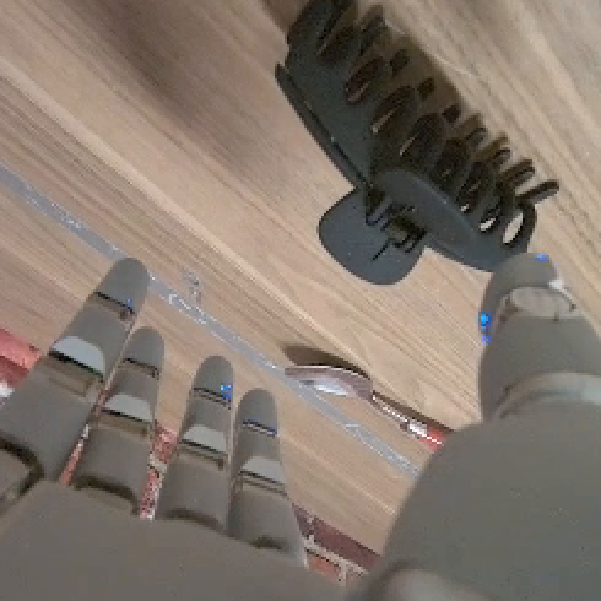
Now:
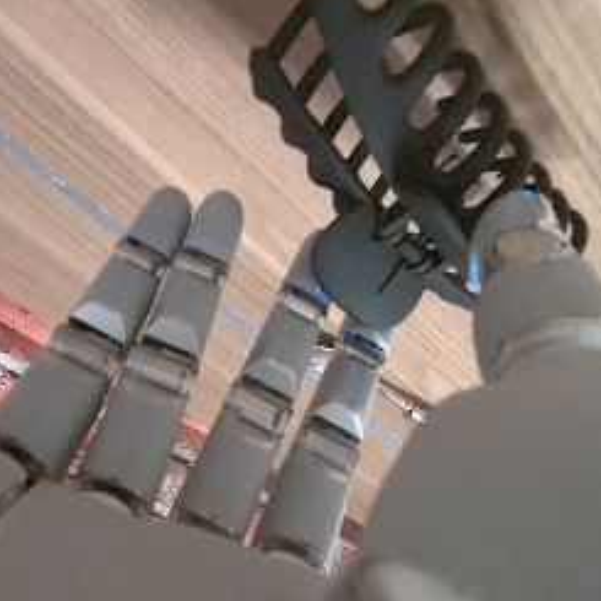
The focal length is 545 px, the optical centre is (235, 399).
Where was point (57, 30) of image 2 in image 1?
[79, 93]
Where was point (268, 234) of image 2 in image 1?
[268, 262]
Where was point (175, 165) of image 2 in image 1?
[183, 205]
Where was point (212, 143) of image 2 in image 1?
[216, 184]
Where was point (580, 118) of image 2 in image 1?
[537, 151]
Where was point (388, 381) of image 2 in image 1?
[381, 394]
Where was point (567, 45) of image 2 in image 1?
[520, 92]
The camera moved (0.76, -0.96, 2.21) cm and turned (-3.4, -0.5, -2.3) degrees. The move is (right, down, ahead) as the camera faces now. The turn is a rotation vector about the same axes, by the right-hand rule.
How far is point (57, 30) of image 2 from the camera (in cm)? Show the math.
Match in image 1: (79, 93)
Lens distortion: small, but non-square pixels can throw off triangulation
Depth ≈ 21.5 cm
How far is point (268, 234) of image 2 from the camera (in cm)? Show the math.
Match in image 1: (268, 262)
Lens distortion: small, but non-square pixels can throw off triangulation
Depth ≈ 27.4 cm
